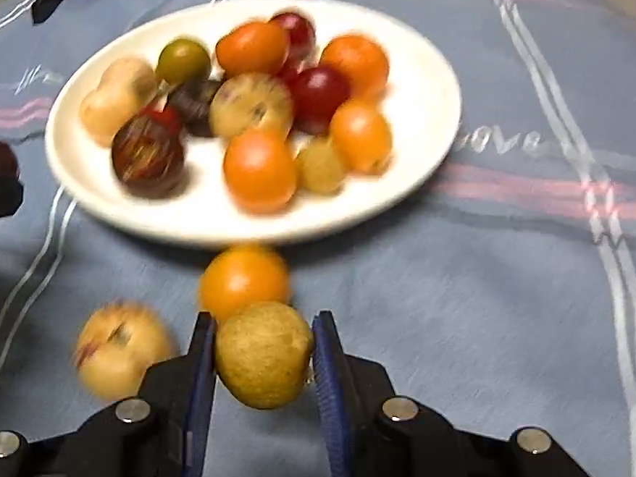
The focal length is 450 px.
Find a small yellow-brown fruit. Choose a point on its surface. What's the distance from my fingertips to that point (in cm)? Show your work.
Where the fingertips would meet: pixel (272, 335), depth ≈ 12.9 cm
Small yellow-brown fruit: pixel (263, 354), depth ≈ 10.1 cm
Forward = object depth - fingertip depth = 10.1 - 12.9 = -2.8 cm
Right of the fingertips ≈ -0.2 cm
Down from the fingertips ≈ -0.3 cm
Distance = √(forward² + right² + down²) = √((-2.8)² + (-0.2)² + (-0.3)²) = 2.8 cm
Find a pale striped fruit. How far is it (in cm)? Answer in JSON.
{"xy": [124, 350], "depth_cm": 15.5}
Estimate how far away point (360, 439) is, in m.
0.070
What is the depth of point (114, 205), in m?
0.215
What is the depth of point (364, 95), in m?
0.271
